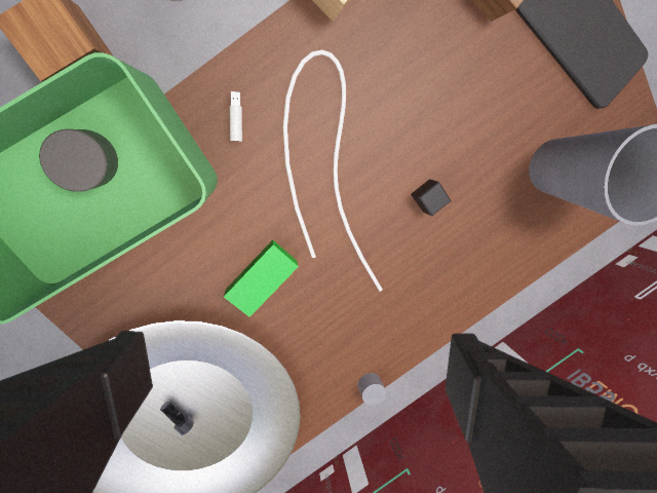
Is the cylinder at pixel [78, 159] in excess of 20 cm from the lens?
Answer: Yes
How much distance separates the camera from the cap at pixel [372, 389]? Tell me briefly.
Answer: Roughly 45.2 cm.
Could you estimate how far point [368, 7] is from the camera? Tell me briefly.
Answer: About 36.3 cm from the camera.
